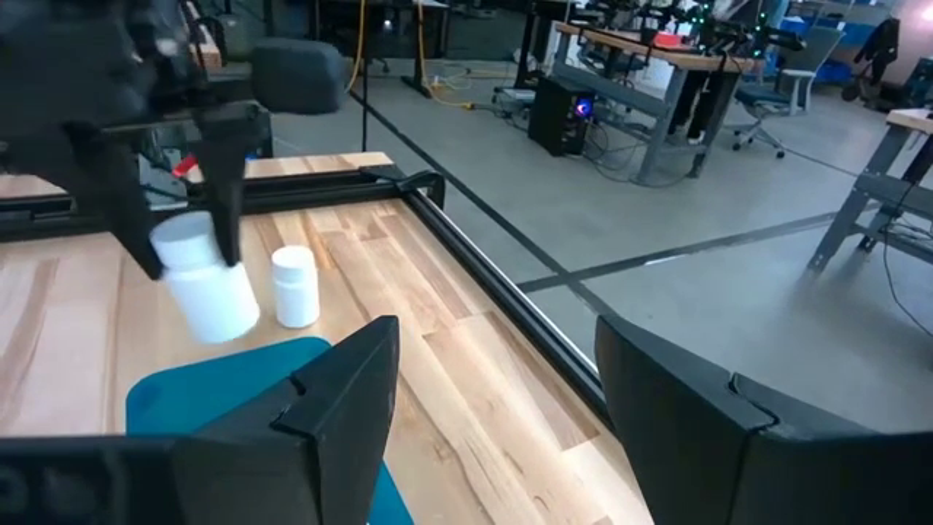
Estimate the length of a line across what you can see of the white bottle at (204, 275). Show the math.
True size ~ 7.7 cm
Edge pixels: (172, 218), (238, 336)
Size in the image = sqrt((238 - 172)**2 + (336 - 218)**2) = 135 px
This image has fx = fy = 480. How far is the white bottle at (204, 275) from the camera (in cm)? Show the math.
Distance = focal length * true size / size in the image = 480 * 7.7 / 135 = 27.4 cm
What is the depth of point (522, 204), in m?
2.830
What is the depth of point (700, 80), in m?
3.315
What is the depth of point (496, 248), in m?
2.359
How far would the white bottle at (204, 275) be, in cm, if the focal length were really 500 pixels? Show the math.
Distance = focal length * true size / size in the image = 500 * 7.7 / 135 = 28.5 cm
